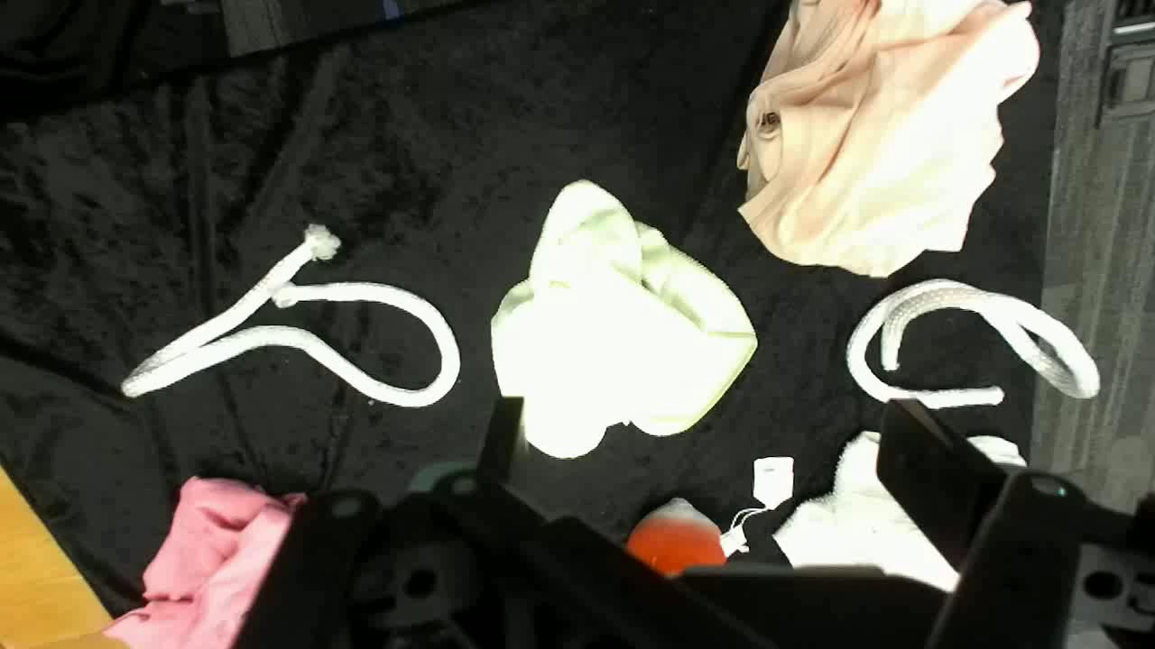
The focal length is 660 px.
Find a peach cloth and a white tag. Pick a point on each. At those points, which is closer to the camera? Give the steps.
Peach cloth: at (872, 141), depth ≈ 38.3 cm
White tag: at (771, 467), depth ≈ 57.7 cm
Depths: 38.3 < 57.7
Answer: peach cloth
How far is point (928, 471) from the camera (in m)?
0.139
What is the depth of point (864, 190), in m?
0.402
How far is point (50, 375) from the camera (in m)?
0.519
